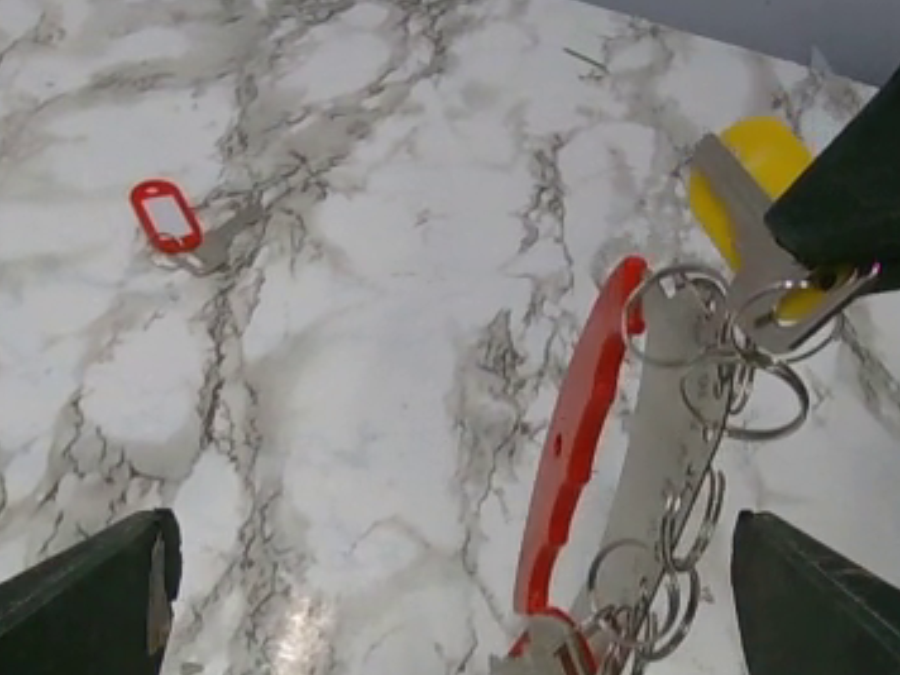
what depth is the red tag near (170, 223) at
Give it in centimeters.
It's about 43.3 centimeters away.

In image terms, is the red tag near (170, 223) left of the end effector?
yes

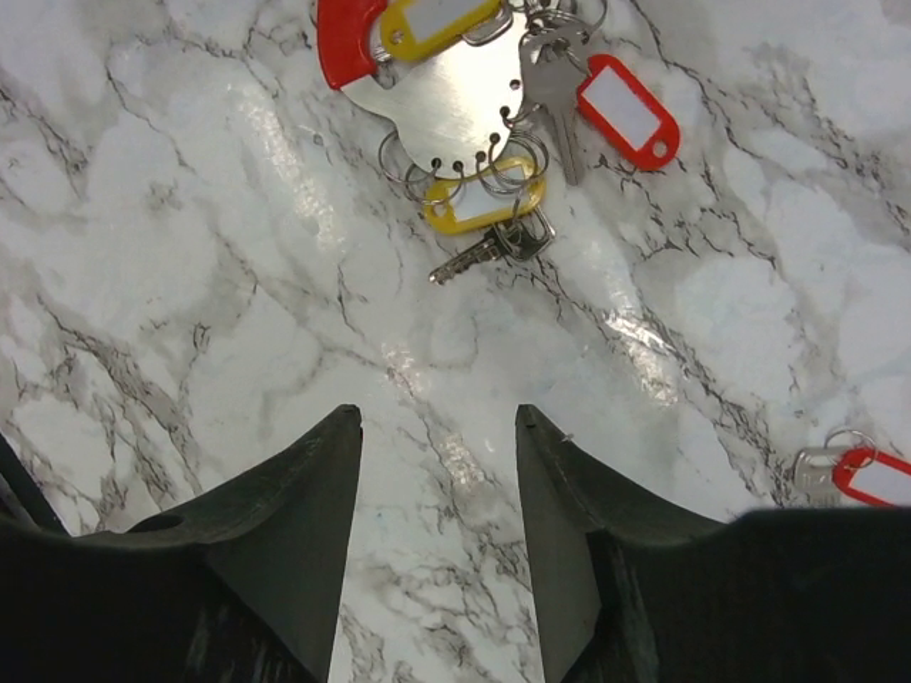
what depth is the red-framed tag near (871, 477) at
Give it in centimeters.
It's about 22.9 centimeters away.

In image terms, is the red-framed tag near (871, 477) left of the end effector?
no

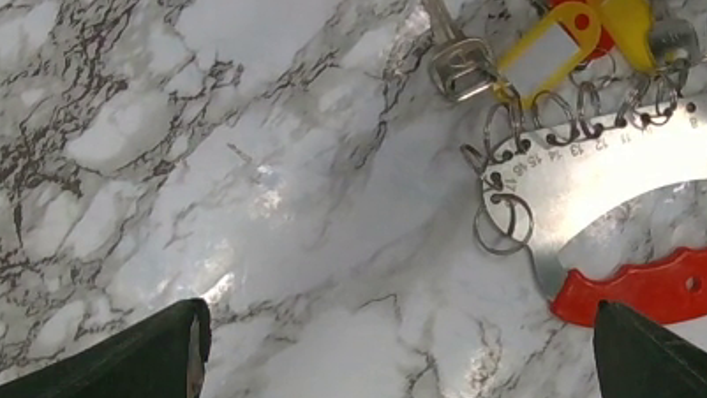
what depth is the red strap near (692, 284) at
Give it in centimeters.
It's about 28.2 centimeters away.

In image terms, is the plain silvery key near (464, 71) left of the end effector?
no

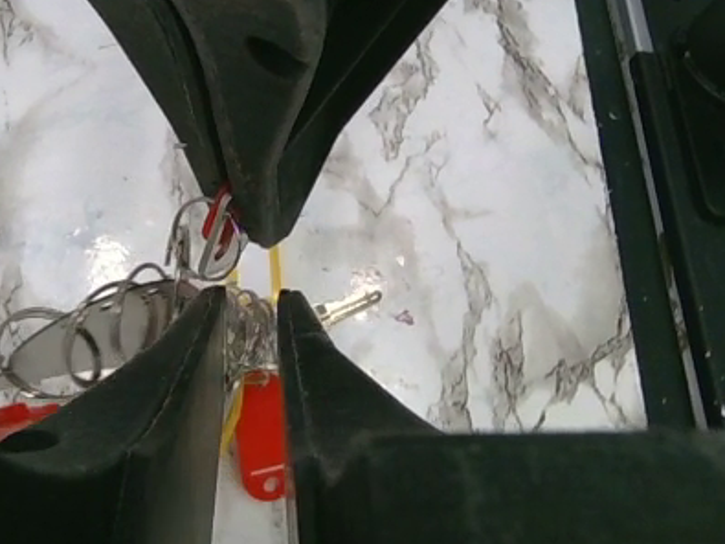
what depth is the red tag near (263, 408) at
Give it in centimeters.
It's about 26.8 centimeters away.

